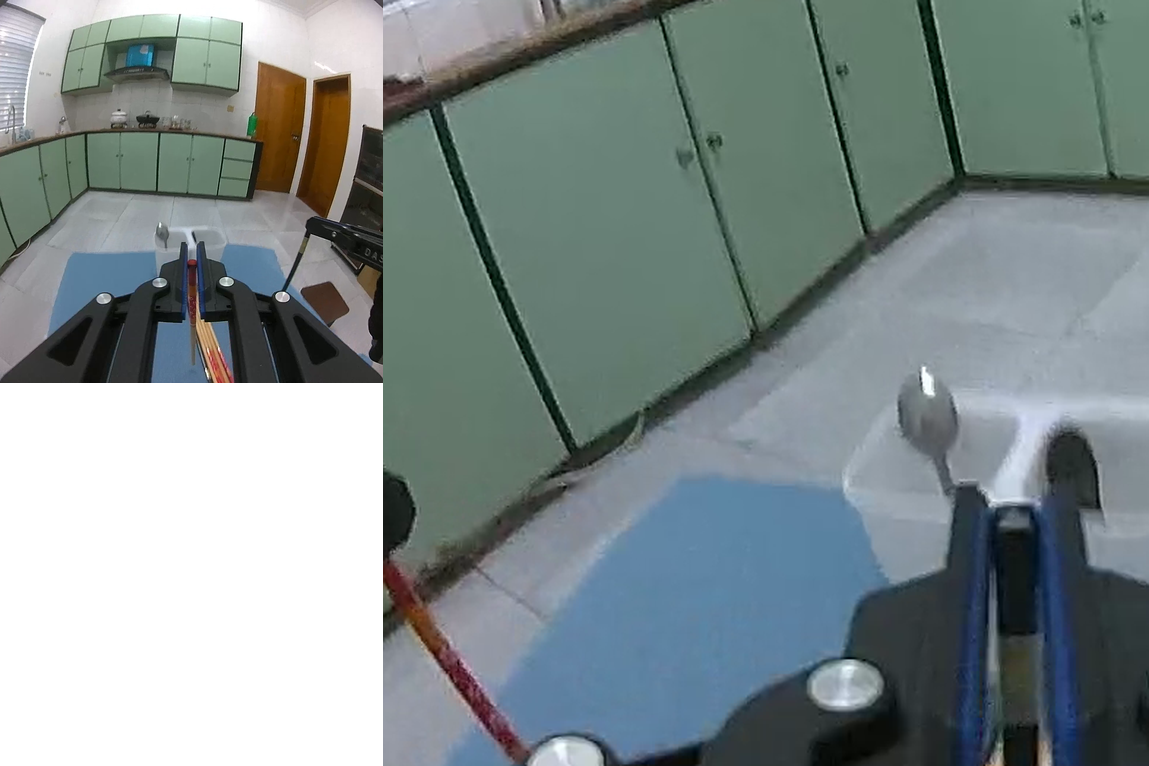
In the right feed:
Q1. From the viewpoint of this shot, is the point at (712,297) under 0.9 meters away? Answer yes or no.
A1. no

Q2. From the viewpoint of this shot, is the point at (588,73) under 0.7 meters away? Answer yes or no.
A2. no

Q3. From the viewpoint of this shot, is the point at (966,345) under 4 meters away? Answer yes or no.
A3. yes

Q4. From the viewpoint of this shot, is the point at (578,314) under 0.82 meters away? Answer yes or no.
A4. no

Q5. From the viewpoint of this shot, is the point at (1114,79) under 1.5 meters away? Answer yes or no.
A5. no

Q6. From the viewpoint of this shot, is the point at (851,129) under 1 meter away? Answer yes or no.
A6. no

